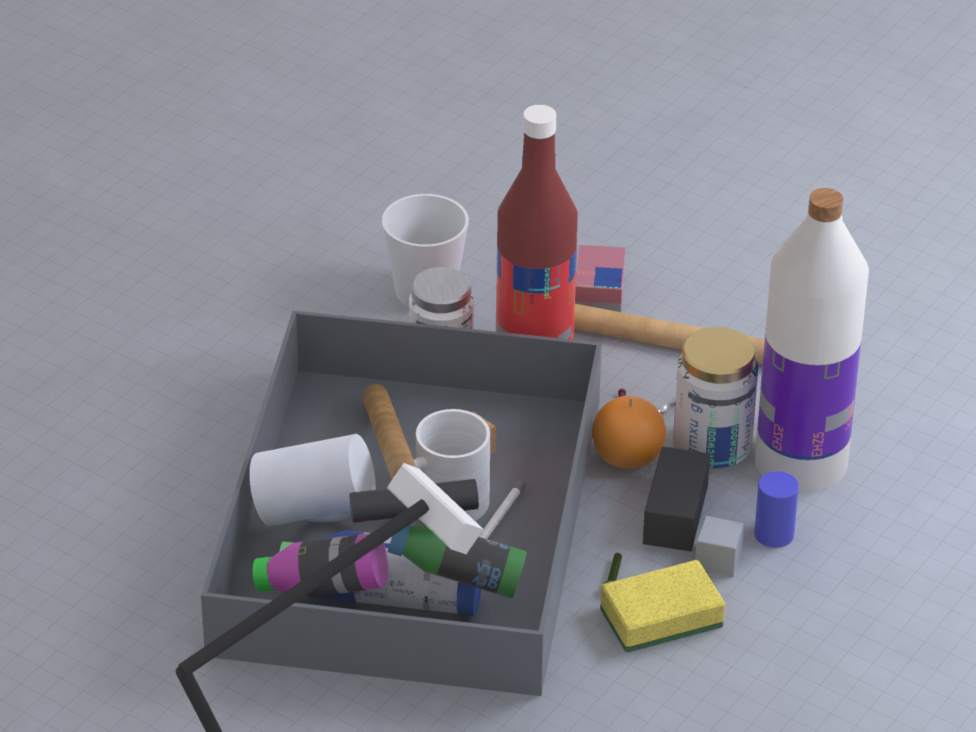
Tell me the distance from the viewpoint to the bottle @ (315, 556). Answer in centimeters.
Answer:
280
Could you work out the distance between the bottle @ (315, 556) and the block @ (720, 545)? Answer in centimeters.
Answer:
37
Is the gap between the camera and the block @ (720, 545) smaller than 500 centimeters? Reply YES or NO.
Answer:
YES
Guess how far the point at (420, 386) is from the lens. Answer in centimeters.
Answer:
311
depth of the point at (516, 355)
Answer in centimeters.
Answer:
307
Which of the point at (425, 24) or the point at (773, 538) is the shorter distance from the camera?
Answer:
point at (773, 538)
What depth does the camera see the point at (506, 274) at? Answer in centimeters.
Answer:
304
